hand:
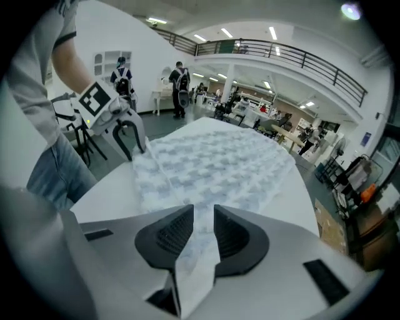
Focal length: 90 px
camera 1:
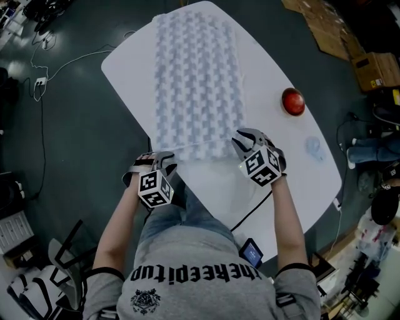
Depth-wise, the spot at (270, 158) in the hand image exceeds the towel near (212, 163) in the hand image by 8.9cm.
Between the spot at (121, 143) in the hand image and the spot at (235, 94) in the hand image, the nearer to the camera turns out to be the spot at (121, 143) in the hand image.
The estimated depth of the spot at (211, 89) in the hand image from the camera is 499.1cm.
